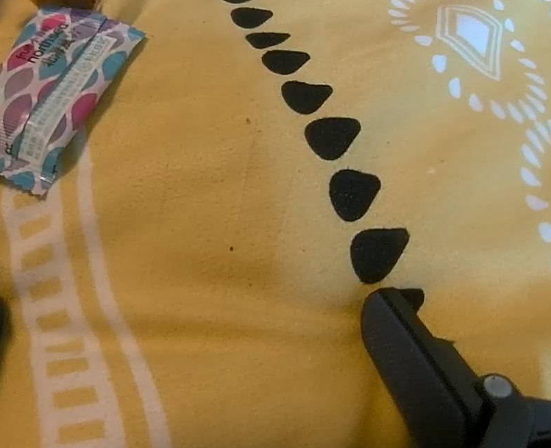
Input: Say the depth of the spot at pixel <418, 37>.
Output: 0.159 m
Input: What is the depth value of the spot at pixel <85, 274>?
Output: 0.094 m
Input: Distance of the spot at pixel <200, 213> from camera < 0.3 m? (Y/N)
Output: Y
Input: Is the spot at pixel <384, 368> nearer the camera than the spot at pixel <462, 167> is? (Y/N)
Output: Y
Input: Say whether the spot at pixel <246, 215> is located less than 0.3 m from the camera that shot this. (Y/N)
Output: Y
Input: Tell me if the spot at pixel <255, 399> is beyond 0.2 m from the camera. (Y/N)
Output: N
